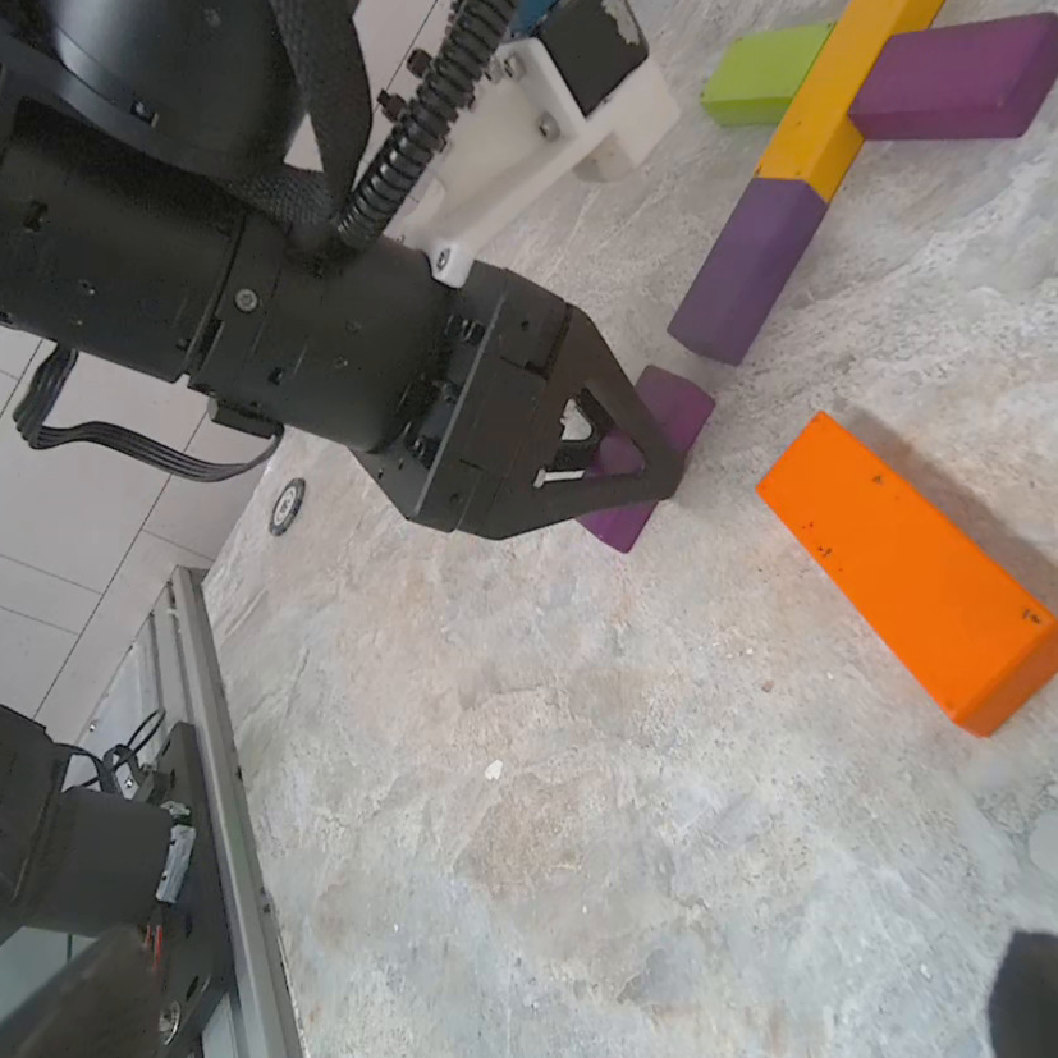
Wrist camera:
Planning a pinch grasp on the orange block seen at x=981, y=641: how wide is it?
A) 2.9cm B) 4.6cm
A
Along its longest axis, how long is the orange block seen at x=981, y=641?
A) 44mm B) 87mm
B
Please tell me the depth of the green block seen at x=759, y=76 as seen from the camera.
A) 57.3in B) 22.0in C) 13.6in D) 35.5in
C
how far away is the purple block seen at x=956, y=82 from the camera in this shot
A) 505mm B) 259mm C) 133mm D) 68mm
B
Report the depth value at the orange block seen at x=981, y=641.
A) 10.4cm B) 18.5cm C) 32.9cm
B
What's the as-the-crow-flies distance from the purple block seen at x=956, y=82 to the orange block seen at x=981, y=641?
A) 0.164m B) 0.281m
A
